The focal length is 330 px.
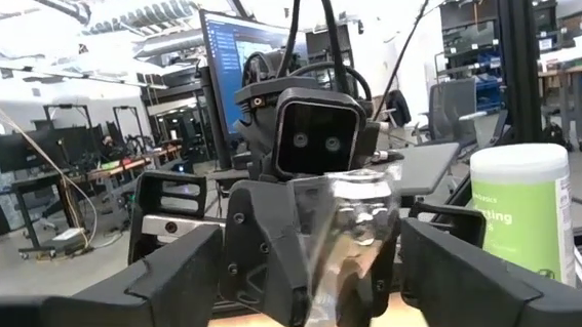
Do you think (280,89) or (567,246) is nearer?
(280,89)

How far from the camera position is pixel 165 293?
0.063 meters

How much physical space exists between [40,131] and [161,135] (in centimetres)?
191.9

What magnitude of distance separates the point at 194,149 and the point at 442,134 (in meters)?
4.069

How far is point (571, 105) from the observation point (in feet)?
11.909

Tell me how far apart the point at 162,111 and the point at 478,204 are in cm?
584.8

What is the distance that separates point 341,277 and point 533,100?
524 mm

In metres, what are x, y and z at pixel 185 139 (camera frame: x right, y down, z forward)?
(-1.860, -0.412, 5.779)

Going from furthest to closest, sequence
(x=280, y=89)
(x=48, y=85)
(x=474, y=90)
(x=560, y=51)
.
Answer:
1. (x=48, y=85)
2. (x=560, y=51)
3. (x=474, y=90)
4. (x=280, y=89)

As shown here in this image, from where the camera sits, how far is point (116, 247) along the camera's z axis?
3673mm

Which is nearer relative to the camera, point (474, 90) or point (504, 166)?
point (504, 166)

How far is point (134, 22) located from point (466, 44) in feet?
16.091

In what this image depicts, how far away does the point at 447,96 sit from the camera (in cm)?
335.6

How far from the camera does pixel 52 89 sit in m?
4.935

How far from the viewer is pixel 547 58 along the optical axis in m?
3.665

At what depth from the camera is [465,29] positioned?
525.8cm

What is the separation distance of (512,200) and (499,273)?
0.418 meters

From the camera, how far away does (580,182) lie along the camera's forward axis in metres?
2.895

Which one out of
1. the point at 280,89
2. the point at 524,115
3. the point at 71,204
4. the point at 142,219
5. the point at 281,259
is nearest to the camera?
the point at 281,259

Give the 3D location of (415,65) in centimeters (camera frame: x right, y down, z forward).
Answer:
(190.2, -151.2, 519.2)

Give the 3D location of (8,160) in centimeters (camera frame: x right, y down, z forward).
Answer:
(-317.2, -3.5, 358.6)

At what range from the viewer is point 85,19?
13.753 ft
